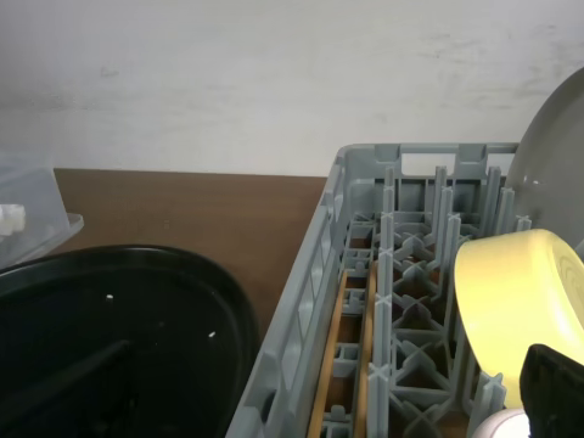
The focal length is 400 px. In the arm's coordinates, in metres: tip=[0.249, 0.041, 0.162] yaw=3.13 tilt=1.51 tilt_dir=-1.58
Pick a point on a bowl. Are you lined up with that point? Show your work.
Bowl: pixel (540, 305)
Spot straight below the gripper: below the image
Gap right in the image ≈ 0.101 m
Gap up in the image ≈ 0.084 m
Image right, in the arm's axes = (cos(yaw), sin(yaw)) = (cos(3.13), sin(3.13)) = (-1.000, 0.012)
Image up, in the arm's axes = (-sin(yaw), cos(yaw)) = (-0.012, -1.000)
Move = gap right × image right + gap up × image up = 0.101 × (-1.000, 0.012) + 0.084 × (-0.012, -1.000) = (-0.102, -0.083) m
Target = tip + move = (0.249, 0.041) + (-0.102, -0.083) = (0.147, -0.042) m
Length of the move = √((-0.102)² + (-0.083)²) = 0.132 m
Lined up (within 0.02 m)? 0.132 ≥ 0.02, so no
